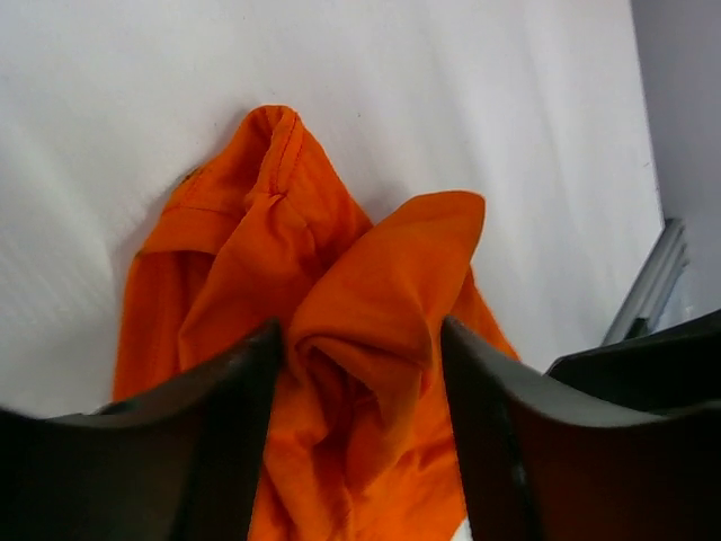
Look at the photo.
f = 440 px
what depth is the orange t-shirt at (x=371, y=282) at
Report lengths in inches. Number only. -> 6.2
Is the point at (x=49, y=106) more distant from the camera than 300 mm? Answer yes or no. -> no
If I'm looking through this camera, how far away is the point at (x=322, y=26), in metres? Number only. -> 0.209
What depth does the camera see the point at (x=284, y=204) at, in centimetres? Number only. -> 16.0
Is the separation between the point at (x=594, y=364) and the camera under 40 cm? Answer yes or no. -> yes
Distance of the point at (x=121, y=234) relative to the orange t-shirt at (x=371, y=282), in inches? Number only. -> 3.6
